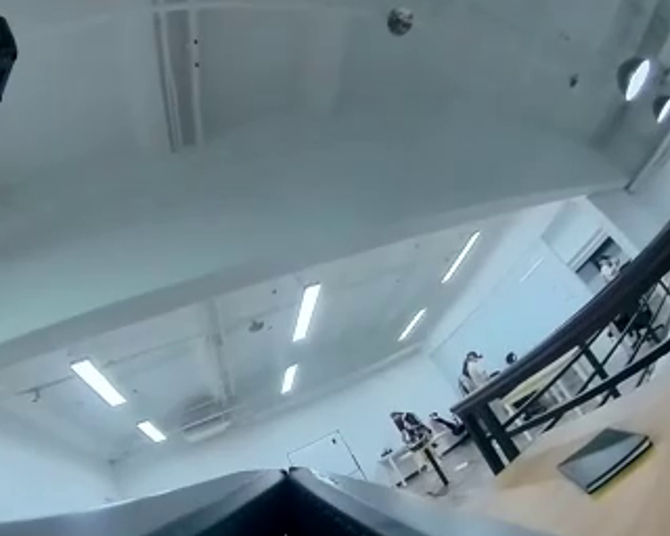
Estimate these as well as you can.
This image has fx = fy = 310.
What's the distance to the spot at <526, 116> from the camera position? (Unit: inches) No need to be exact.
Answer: Roughly 186 in from the viewpoint.
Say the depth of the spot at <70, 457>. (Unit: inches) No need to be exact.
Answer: 141 in.
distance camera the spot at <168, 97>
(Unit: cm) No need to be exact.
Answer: The spot at <168, 97> sits about 201 cm away.
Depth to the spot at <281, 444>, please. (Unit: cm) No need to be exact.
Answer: Somewhere near 579 cm.
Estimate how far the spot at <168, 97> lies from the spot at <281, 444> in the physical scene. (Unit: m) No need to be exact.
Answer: I'd say 6.20 m.
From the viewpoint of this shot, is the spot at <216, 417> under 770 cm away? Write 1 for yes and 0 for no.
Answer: 1
